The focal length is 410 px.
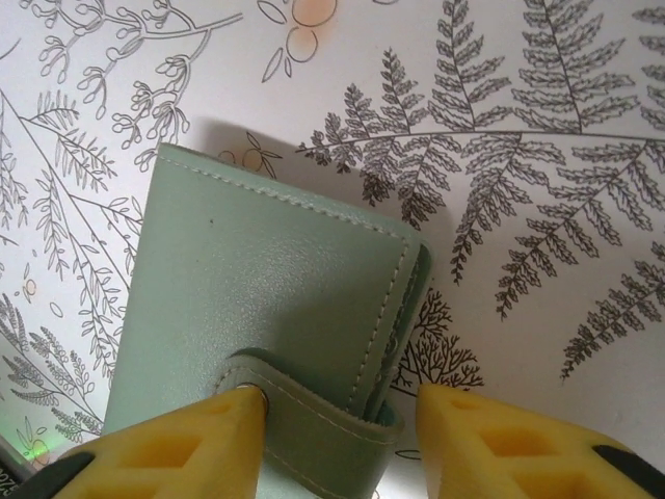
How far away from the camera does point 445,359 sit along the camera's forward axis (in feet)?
0.320

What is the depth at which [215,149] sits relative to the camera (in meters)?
0.120

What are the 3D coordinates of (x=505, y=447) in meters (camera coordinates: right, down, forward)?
(0.031, 0.036, 0.072)

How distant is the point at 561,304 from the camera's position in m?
0.087

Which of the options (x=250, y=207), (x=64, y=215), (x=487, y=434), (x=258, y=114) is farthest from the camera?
(x=64, y=215)

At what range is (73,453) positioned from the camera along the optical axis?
2.54 inches

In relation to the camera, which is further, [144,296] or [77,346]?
[77,346]

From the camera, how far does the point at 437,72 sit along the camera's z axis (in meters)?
0.094

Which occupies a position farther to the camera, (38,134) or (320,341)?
(38,134)

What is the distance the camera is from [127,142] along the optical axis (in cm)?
13.3

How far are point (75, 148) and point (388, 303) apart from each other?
0.423 ft

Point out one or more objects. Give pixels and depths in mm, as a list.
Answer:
- card holder [260,280]: 92 mm

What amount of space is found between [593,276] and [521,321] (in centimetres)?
1.8

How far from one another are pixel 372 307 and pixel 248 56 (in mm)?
79

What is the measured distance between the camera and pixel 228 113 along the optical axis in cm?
11.7

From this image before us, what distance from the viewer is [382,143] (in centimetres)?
10.0

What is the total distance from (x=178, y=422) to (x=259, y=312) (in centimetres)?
2.8

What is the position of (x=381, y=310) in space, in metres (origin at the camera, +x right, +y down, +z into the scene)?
(0.009, 0.012, 0.082)
